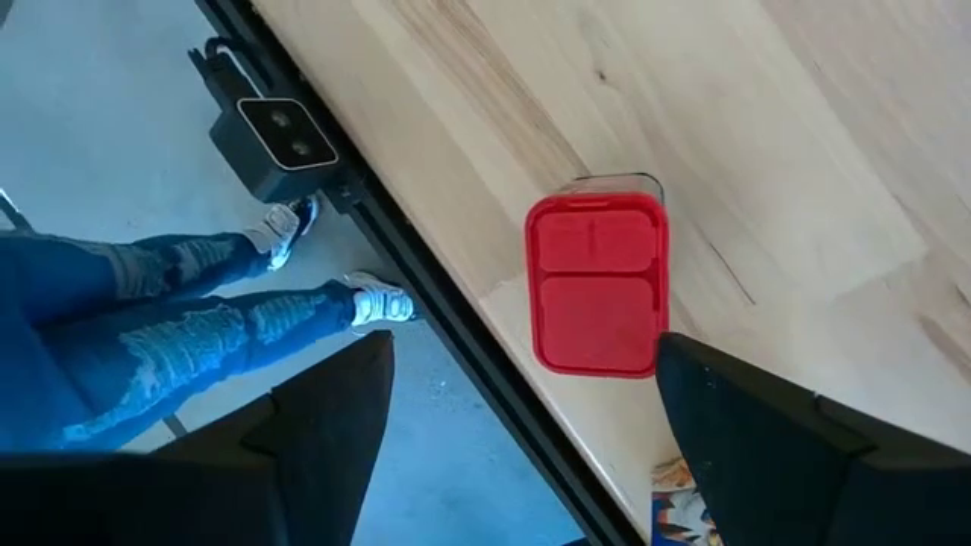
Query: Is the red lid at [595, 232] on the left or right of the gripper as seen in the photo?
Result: Right.
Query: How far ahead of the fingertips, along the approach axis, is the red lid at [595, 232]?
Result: 2.4 in.
